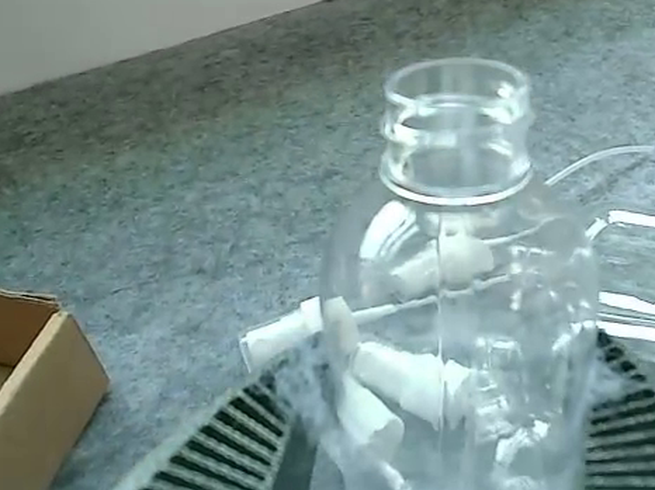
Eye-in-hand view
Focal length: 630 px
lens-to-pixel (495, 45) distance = 37.9 cm
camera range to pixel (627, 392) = 10.1 cm
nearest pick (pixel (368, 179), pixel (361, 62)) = pixel (368, 179)
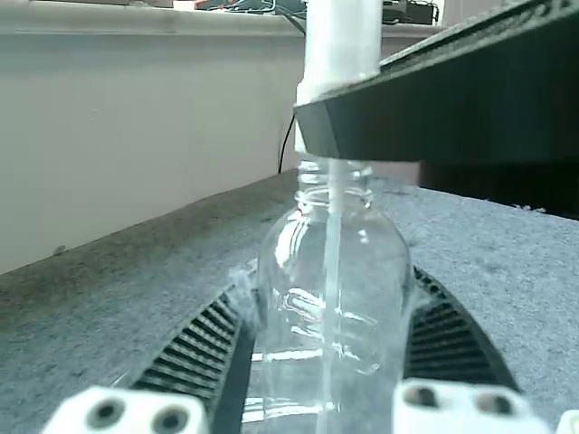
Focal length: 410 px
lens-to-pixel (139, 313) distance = 37.4 cm
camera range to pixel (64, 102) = 44.1 cm
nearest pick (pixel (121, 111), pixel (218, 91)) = pixel (121, 111)
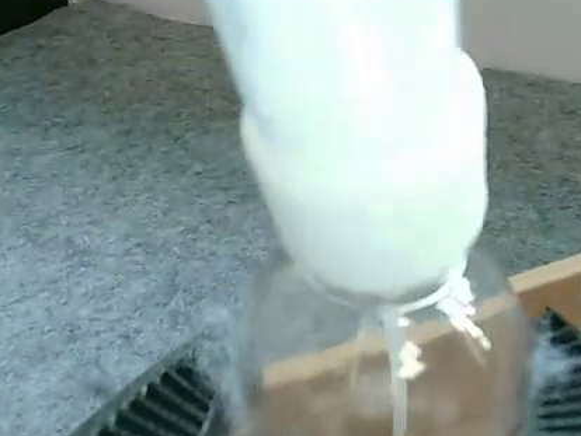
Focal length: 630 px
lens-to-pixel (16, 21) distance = 44.6 cm
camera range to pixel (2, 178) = 28.4 cm
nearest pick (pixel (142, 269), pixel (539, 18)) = pixel (142, 269)
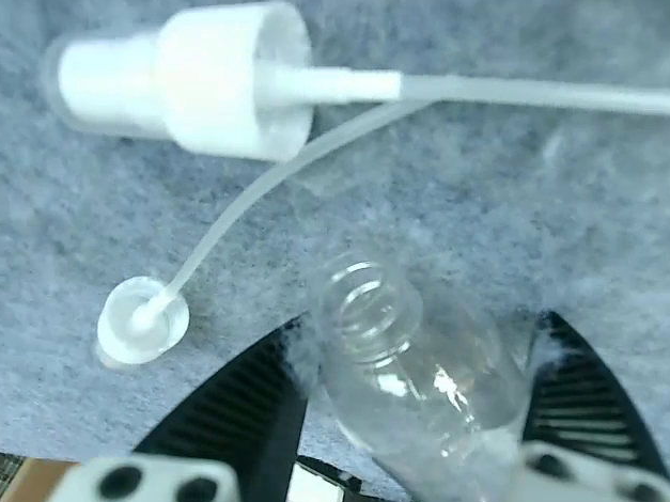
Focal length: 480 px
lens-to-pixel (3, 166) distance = 12.0 cm
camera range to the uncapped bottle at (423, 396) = 10.9 cm
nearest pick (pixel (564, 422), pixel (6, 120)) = pixel (564, 422)
